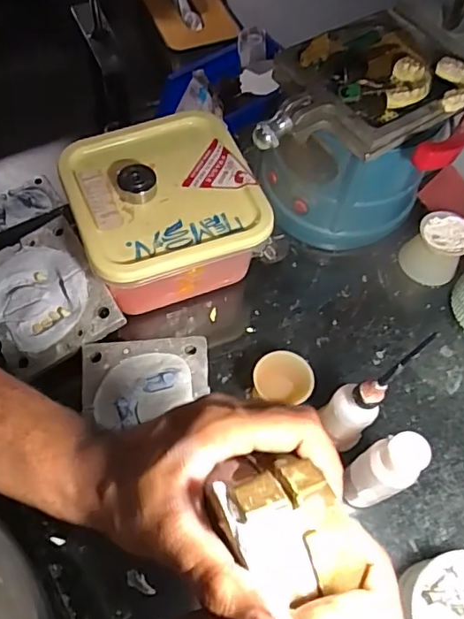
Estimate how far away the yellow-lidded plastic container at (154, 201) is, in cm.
54.7
